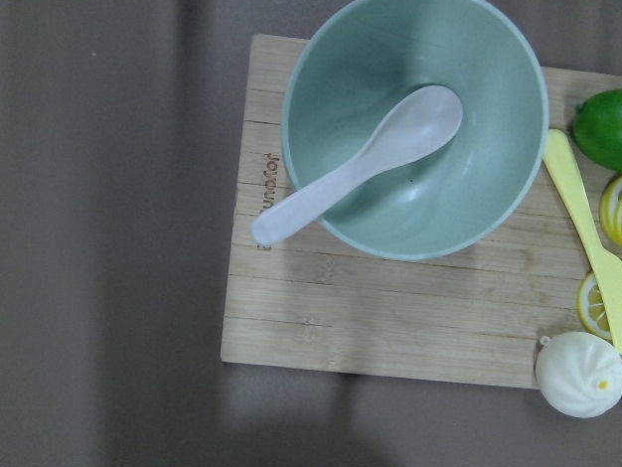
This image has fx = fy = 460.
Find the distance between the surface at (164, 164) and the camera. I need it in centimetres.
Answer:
34.6 cm
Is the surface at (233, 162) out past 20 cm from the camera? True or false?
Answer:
True
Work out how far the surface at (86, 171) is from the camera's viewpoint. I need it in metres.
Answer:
0.344 m
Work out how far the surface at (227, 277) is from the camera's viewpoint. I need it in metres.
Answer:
0.350 m
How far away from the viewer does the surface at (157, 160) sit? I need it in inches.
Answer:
13.6 in
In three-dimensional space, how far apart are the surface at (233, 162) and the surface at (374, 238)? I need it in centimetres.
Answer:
14.5 cm
